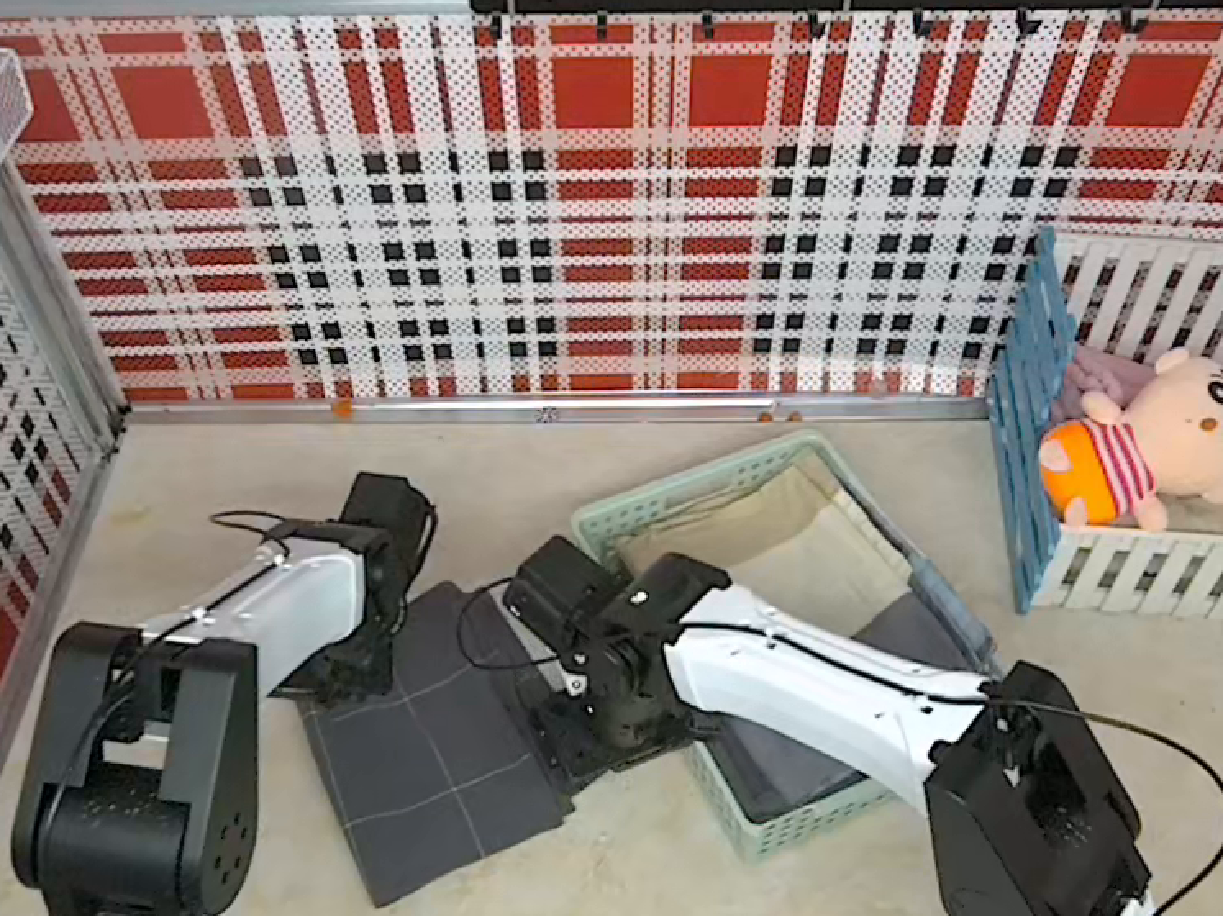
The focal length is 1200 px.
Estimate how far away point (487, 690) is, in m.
1.008
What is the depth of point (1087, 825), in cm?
58.6
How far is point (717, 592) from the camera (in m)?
0.695
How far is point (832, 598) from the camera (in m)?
1.013
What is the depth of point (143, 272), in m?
1.160
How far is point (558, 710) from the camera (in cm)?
85.5
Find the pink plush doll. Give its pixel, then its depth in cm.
(1146, 433), 98.7 cm
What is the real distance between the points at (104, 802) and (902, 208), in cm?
87.1
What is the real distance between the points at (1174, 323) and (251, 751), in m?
0.954
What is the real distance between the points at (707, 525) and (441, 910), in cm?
38.3
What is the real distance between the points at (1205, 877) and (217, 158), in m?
0.941
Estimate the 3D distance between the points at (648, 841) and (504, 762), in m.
0.130
